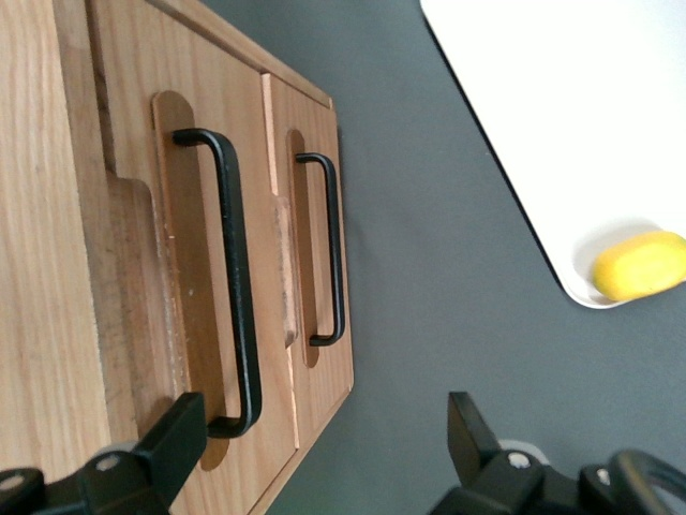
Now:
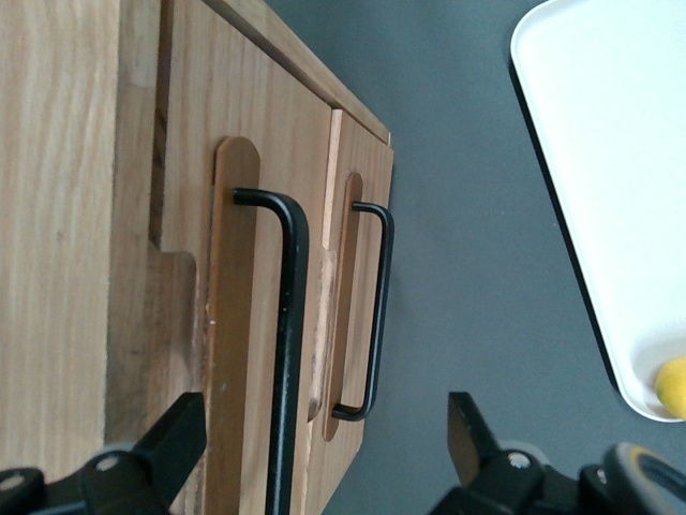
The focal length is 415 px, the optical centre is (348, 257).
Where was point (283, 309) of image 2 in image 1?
[224, 217]
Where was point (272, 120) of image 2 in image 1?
[200, 81]
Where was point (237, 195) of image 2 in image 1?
[175, 136]
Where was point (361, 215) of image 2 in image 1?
[308, 168]
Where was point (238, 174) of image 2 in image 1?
[174, 120]
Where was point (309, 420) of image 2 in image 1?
[287, 345]
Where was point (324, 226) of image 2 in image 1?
[271, 176]
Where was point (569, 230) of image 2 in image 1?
[499, 155]
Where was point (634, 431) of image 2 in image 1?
[583, 324]
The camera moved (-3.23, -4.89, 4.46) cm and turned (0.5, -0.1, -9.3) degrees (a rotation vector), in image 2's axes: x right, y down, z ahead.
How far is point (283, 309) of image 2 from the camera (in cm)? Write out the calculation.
Match in image 1: (224, 217)
Lens distortion: small
With the camera's turn undone = (224, 217) rotated by (-0.5, 0.1, 9.3) degrees = (233, 201)
Disparity in y = 201 - 309 = -108 px
Pixels from centre = 201 - 257 = -56 px
Depth = (focal length * move down - pixels from centre * move ahead) / disparity = (415 * (-4.89) - (-56) * 4.46) / (-108) = (-2029.35 - (-249.76)) / (-108) = -1779.59 / (-108) = 16.5 cm
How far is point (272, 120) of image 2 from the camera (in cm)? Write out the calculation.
Match in image 1: (200, 81)
Lens distortion: small
With the camera's turn undone = (200, 81) rotated by (-0.5, 0.1, 9.3) degrees = (231, 64)
Disparity in y = 64 - 120 = -56 px
Pixels from centre = 64 - 257 = -193 px
Depth = (focal length * move down - pixels from centre * move ahead) / disparity = (415 * (-4.89) - (-193) * 4.46) / (-56) = (-2029.35 - (-860.78)) / (-56) = -1168.57 / (-56) = 20.9 cm
